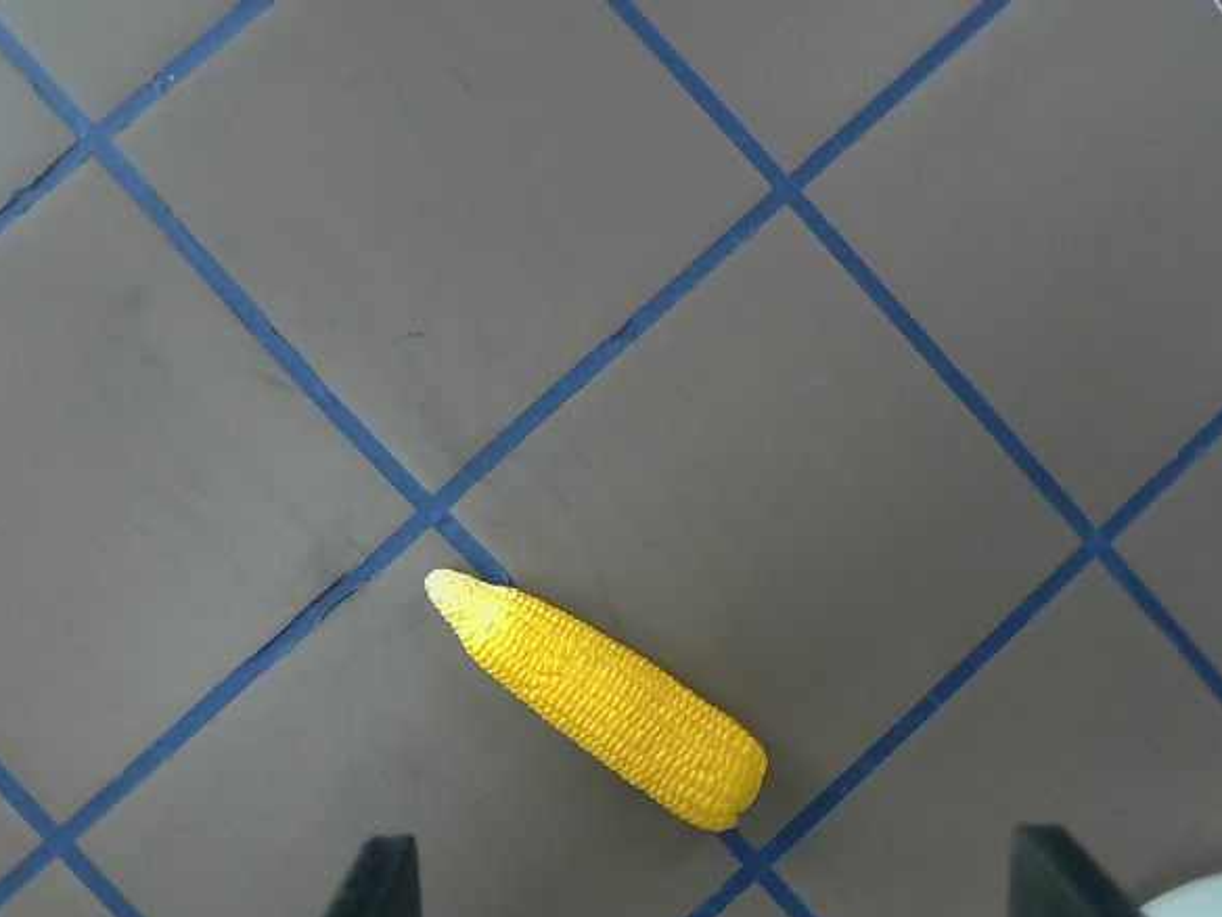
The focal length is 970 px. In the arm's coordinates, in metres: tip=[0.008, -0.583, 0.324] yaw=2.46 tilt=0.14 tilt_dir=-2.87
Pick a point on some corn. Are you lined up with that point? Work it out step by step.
Corn: at (595, 689)
Where the gripper would land: (606, 633)
Offset right in the picture ≈ -0.007 m
Offset up in the picture ≈ -0.023 m
Picture right, in the arm's axes = (cos(yaw), sin(yaw)) = (cos(2.46), sin(2.46)) = (-0.777, 0.630)
Picture up, in the arm's axes = (-sin(yaw), cos(yaw)) = (-0.630, -0.777)
Move = offset right × picture right + offset up × picture up = -0.007 × (-0.777, 0.630) + (-0.023) × (-0.630, -0.777) = (0.020, 0.013) m
Target = tip + move = (0.008, -0.583) + (0.020, 0.013) = (0.028, -0.570) m
Length of the move = √(0.020² + 0.013²) = 0.024 m
Lined up (within 0.02 m)? 0.024 ≥ 0.02, so no
